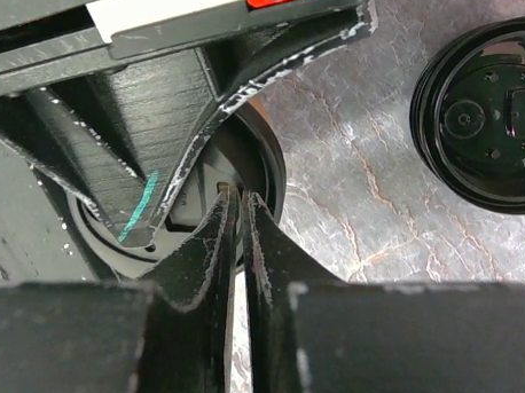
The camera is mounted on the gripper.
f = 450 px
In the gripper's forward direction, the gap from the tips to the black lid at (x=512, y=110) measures 67 mm.
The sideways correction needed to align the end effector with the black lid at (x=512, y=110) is 131 mm right.
